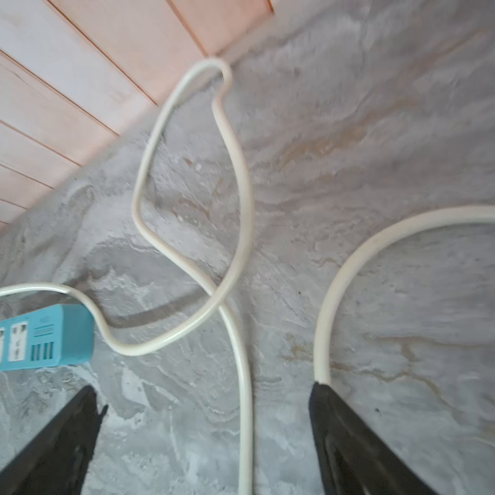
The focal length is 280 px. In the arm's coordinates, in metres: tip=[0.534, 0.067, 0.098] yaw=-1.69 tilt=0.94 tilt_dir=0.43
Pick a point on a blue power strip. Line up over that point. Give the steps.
Blue power strip: at (45, 337)
Where the gripper would land: (289, 376)
Offset right in the picture ≈ -0.216 m
Offset up in the picture ≈ 0.017 m
Picture right, in the arm's axes = (cos(yaw), sin(yaw)) = (cos(-1.69), sin(-1.69)) = (-0.119, -0.993)
Picture up, in the arm's axes = (-sin(yaw), cos(yaw)) = (0.993, -0.119)
Move = offset right · picture right + offset up · picture up = -0.216 · (-0.119, -0.993) + 0.017 · (0.993, -0.119) = (0.043, 0.212) m
Goal = tip + move = (0.534, 0.067) + (0.043, 0.212) = (0.577, 0.279) m
Length of the move = √(0.043² + 0.212²) = 0.216 m
Lined up before the move (within 0.02 m)? 0.216 ≥ 0.02, so no
